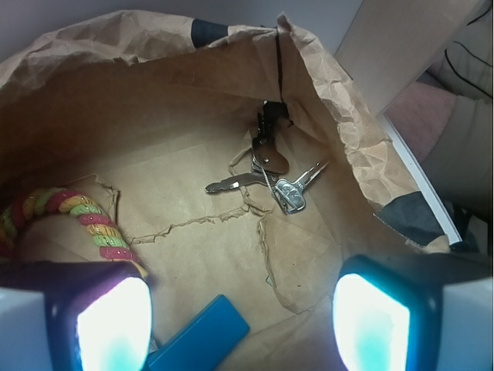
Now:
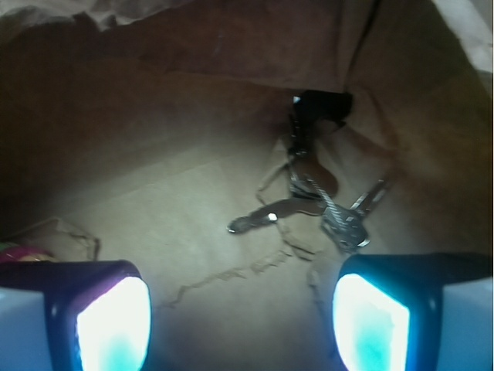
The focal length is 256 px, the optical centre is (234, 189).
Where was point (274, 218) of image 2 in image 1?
[237, 185]
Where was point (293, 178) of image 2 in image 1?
[254, 159]
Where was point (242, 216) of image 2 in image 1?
[216, 182]
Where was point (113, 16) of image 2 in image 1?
[136, 57]
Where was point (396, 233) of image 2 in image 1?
[327, 203]
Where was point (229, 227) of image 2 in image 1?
[206, 189]
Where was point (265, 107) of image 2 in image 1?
[241, 107]
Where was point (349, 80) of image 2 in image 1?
[282, 95]
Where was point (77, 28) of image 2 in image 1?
[116, 64]
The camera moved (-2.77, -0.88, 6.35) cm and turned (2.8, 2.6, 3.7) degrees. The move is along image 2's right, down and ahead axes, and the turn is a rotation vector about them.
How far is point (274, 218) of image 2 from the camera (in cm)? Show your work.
In image 1: (237, 185)
Lens distortion: small
Without the rotation = (237, 185) rotated by (-2.8, -2.6, -3.7) degrees = (226, 198)
Disparity in x = 226 - 274 = -48 px
Pixels from centre = 226 - 234 = -8 px
Depth = (focal length · move right - pixels from centre · move ahead) / disparity = (256 · (-2.77) - (-8) · 6.35) / (-48) = (-709.12 - (-50.8)) / (-48) = -658.32 / (-48) = 13.7 cm
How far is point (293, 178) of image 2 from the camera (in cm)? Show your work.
In image 1: (254, 159)
Lens distortion: small
Without the rotation = (254, 159) rotated by (-2.8, -2.6, -3.7) degrees = (241, 171)
Disparity in x = 241 - 293 = -52 px
Pixels from centre = 241 - 234 = 7 px
Depth = (focal length · move right - pixels from centre · move ahead) / disparity = (256 · (-2.77) - 7 · 6.35) / (-52) = (-709.12 - 44.45) / (-52) = -753.57 / (-52) = 14.5 cm
